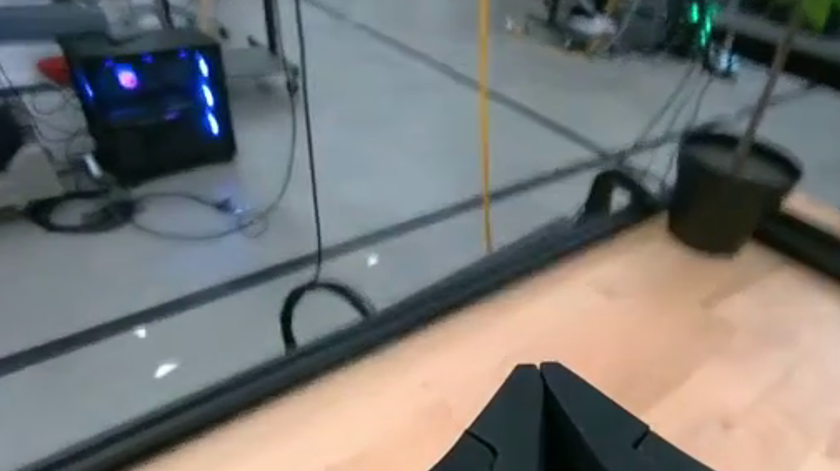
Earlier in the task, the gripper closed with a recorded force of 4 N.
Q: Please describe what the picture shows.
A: A dark gripper is above a light wooden surface with a black edge and a potted plant, while cables and a black computer case with blue lights are visible on the grey floor beyond.
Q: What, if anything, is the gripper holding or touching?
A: The gripper does not appear to be holding or touching anything.
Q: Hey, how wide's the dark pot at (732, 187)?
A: My estimate is 102 millimetres.
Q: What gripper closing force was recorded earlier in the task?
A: The recorded closing force was 4 N.
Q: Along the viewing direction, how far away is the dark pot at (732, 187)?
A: 513 millimetres.
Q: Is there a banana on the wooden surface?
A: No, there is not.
